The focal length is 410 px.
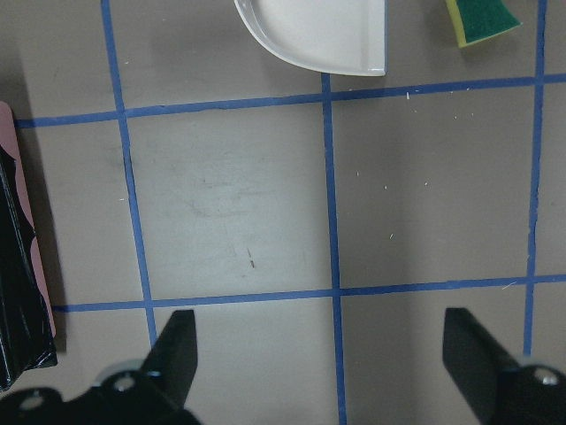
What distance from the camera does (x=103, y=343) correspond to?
1.714 feet

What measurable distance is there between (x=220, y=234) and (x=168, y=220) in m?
0.065

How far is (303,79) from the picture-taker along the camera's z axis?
475mm

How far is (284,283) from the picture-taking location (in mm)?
507

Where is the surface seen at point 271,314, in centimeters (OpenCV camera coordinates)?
(-1.8, 12.6, 51.2)

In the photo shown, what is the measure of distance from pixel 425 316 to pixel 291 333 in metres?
0.168

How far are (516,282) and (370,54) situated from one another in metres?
0.326

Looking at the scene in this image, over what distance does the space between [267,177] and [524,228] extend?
31.6 centimetres

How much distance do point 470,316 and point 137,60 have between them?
18.30 inches

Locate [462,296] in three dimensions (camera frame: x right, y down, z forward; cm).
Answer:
(21.7, 10.1, 50.5)

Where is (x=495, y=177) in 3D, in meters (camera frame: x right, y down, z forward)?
(0.250, -0.043, 0.487)

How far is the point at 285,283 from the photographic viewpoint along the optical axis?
50.7 centimetres

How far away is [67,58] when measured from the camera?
476 millimetres

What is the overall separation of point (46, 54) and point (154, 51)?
127 millimetres

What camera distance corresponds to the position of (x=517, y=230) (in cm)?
49.4

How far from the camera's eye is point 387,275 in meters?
0.503

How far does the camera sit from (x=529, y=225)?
0.493 m

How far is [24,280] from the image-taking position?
46.0 cm
